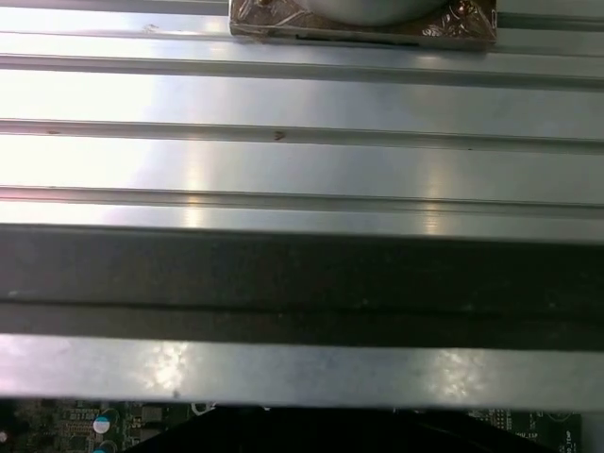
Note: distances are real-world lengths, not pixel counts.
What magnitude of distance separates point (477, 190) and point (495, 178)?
0.01m

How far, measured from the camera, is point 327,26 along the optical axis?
8.59 inches

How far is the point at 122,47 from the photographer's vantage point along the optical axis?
223 millimetres

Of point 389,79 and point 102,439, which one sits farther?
point 389,79

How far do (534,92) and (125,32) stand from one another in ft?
0.82

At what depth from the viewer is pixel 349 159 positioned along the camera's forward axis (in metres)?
0.22

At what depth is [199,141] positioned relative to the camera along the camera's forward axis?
0.22m

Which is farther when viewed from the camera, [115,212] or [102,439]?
[115,212]

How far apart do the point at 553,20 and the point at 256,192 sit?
0.21 metres

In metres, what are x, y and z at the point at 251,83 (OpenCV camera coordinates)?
(-0.029, -0.088, 0.224)

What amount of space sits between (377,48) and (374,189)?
0.09m

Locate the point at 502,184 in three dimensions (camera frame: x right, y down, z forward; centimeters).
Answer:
(12.2, -2.8, 22.3)

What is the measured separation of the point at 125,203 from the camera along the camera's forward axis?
0.22 metres

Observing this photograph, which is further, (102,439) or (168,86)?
(168,86)

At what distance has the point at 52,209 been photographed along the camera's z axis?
21.8cm

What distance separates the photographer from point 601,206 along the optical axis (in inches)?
8.80

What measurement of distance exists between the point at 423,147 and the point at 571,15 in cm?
12.8

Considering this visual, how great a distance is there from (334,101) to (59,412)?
0.22 meters

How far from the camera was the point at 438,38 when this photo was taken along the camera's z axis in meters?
0.22

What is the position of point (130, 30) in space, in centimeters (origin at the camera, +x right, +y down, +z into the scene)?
(-10.2, -12.1, 22.4)

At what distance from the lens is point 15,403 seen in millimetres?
180
